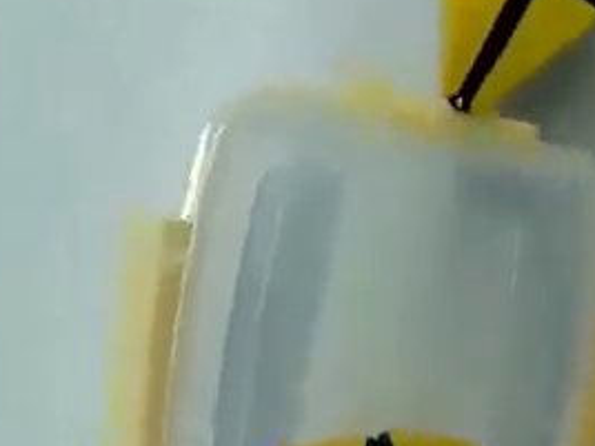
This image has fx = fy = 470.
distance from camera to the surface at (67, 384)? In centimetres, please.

20.2 cm.

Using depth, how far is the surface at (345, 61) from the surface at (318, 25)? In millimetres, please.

24 mm.

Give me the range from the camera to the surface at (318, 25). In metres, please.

0.215 m.

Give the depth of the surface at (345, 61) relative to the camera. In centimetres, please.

21.2 cm.

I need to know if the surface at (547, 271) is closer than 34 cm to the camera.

Yes.

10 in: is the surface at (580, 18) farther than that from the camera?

No.

